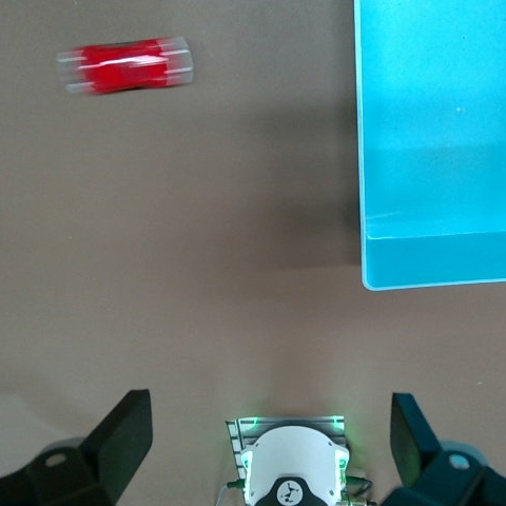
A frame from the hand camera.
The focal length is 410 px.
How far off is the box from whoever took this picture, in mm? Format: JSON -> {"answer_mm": 469}
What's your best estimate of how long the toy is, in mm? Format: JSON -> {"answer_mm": 146}
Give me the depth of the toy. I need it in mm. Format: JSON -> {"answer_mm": 428}
